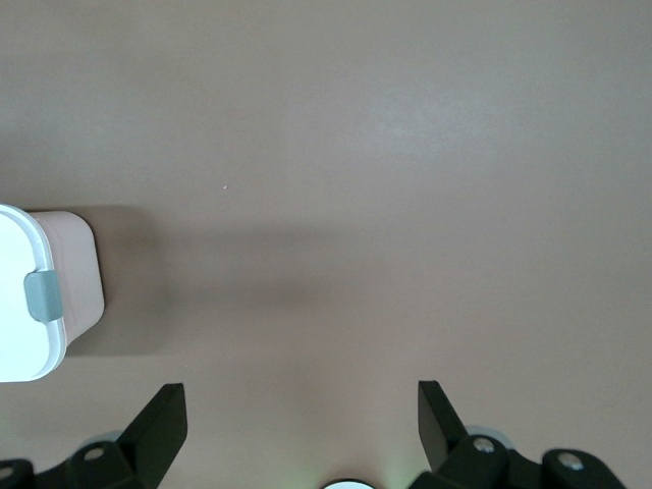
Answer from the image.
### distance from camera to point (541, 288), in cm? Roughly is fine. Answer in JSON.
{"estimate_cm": 62}

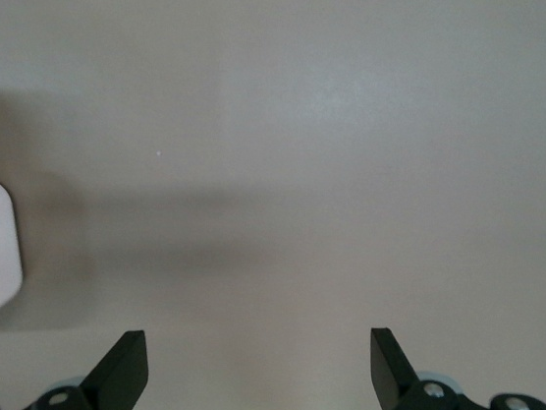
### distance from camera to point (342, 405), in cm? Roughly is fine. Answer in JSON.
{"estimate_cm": 65}

